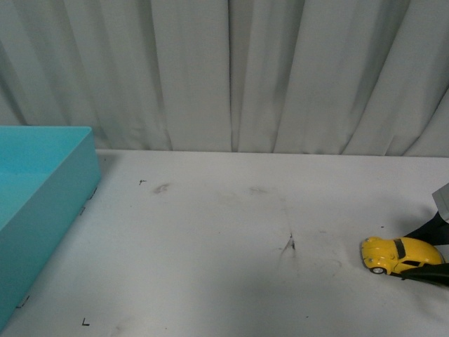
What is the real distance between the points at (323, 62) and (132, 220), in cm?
40.1
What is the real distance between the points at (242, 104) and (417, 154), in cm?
38.8
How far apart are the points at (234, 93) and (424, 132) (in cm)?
37.6
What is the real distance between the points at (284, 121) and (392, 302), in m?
0.326
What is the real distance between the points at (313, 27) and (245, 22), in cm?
10.9
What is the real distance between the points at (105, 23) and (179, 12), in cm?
12.2
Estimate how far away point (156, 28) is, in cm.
42.9
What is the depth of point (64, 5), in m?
0.416
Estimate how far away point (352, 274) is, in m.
0.363
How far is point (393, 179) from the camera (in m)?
0.501
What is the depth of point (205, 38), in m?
0.426
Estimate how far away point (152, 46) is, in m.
0.455
